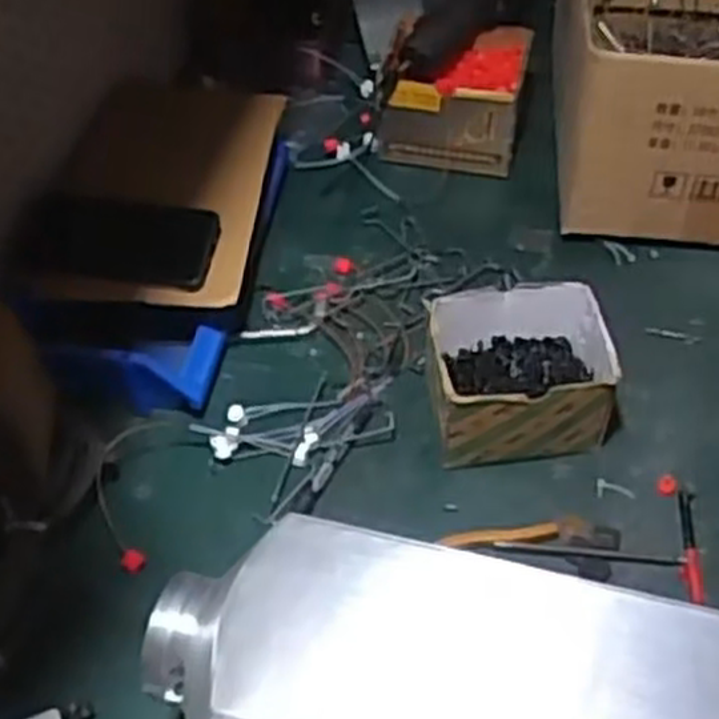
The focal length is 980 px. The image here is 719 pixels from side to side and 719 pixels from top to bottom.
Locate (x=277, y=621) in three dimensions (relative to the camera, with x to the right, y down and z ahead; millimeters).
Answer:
(-44, 141, 533)

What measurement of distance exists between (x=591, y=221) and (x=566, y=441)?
264 millimetres

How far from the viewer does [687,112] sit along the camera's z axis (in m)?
0.858

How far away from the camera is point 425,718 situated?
504 millimetres

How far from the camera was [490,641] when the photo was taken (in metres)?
0.524

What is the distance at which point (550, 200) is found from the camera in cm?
103.2

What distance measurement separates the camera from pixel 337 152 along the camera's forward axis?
1079 millimetres

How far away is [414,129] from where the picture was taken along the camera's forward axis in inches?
40.88

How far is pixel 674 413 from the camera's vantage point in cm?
85.6

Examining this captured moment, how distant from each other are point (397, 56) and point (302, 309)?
291mm

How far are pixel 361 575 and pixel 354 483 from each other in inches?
10.31

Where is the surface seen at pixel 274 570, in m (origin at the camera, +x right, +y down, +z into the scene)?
(-0.047, 0.118, 0.552)

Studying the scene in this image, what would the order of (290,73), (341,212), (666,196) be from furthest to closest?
(290,73), (341,212), (666,196)

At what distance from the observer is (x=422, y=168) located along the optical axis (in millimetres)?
1077

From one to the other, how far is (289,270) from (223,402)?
181mm

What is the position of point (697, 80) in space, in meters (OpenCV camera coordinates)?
(0.291, -0.240, 0.834)

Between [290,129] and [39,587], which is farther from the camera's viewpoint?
[290,129]

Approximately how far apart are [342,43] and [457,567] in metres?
0.807

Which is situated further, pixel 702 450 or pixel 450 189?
pixel 450 189

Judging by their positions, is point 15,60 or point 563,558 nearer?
point 563,558

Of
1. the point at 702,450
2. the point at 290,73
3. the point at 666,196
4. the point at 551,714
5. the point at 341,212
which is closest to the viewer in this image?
the point at 551,714

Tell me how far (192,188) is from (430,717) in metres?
0.560

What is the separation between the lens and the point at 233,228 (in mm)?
880
